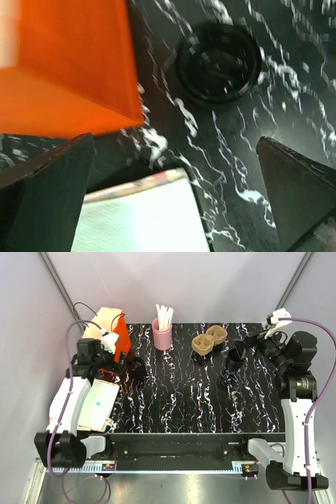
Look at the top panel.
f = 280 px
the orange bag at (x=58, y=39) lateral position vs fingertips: Left by 7.1 centimetres
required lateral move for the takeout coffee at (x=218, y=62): Right
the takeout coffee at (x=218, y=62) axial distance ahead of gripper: 15.5 centimetres
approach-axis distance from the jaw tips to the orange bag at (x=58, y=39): 5.4 centimetres
